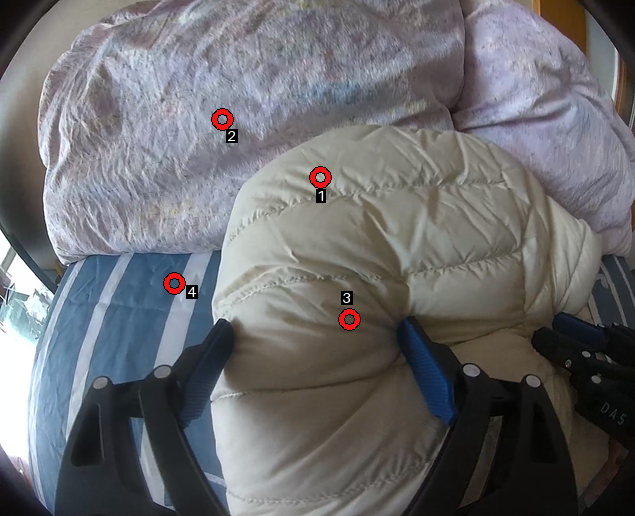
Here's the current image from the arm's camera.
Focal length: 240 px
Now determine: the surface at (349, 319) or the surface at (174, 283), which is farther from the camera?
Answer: the surface at (174, 283)
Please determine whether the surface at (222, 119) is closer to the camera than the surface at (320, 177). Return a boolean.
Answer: false
